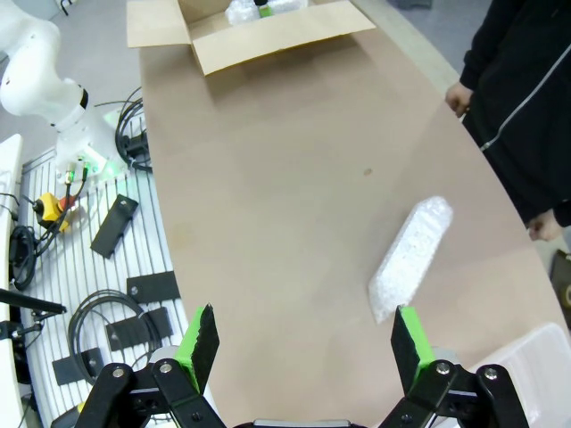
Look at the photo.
### How far away from the viewer does the spot at (105, 178) sit (millimetres)?
728 mm

### How far away from the viewer does the spot at (85, 135) sit (millimetres)?
644 mm

### How far away from the viewer does the spot at (420, 120) sit (millimetres)?
571 mm

### How far away from the viewer does the spot at (446, 20) sit (millimetres)?
1904 mm

### How far away from the viewer does the spot at (54, 406) sit (millimetres)?
527 mm

### How far away from the viewer does the spot at (500, 75) sit (millimetres)?
498 mm

### What is the depth value of the spot at (455, 150) (millimetres)?
543 mm

### Judging from the image, how far is the spot at (105, 178) from the spot at (446, 20) (millimetres)?
2493 mm

